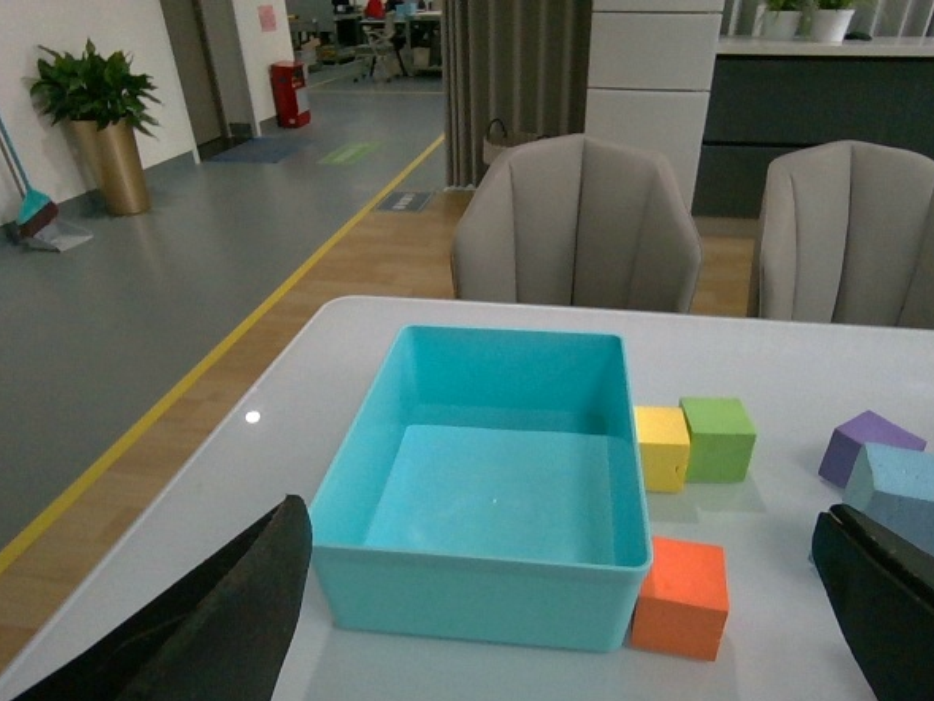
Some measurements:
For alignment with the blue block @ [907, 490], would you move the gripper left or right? Pretty sure it's right.
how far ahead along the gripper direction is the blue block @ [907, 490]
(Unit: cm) The blue block @ [907, 490]: 26.8 cm.
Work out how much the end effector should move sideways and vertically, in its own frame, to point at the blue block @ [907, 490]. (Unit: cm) Move the gripper 27.8 cm to the right and 21.2 cm down.
